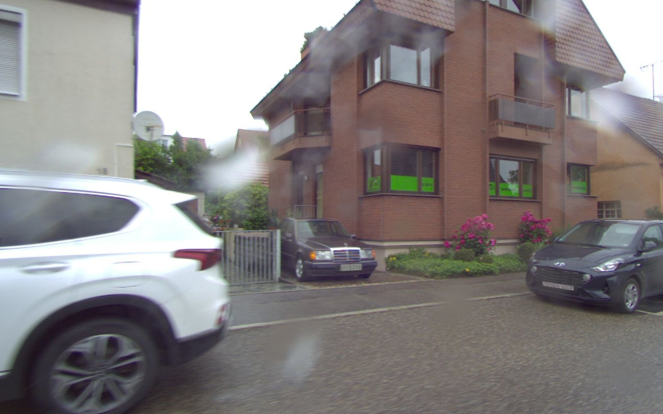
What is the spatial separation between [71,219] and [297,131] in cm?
1187

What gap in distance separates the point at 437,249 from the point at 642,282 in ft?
19.3

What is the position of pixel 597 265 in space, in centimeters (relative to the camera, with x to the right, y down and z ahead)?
(428, 91, 630)

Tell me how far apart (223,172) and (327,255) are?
1710 cm

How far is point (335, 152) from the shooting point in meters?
13.8

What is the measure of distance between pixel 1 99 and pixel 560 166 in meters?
15.5

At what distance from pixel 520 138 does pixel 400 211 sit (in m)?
5.06

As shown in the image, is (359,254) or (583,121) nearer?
(359,254)

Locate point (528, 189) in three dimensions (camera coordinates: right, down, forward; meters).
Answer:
(6.86, -0.59, 13.82)

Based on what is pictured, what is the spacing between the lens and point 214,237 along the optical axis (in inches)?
145

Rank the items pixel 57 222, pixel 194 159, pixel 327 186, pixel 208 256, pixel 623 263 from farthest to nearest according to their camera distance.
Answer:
pixel 194 159
pixel 327 186
pixel 623 263
pixel 208 256
pixel 57 222

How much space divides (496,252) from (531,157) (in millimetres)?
3869

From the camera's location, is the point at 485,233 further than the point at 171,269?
Yes

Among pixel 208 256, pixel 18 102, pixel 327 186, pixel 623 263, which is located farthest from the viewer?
pixel 327 186

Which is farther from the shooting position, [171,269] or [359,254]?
[359,254]

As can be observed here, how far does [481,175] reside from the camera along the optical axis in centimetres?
1262

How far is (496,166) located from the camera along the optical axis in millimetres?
13116

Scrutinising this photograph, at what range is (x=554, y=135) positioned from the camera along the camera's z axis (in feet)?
46.5

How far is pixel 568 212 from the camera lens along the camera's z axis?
47.3 ft

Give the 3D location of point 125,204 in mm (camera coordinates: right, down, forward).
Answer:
(-1519, -15, 3143)

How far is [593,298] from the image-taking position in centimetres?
620

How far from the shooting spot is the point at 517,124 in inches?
571

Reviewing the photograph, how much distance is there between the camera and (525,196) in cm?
1345
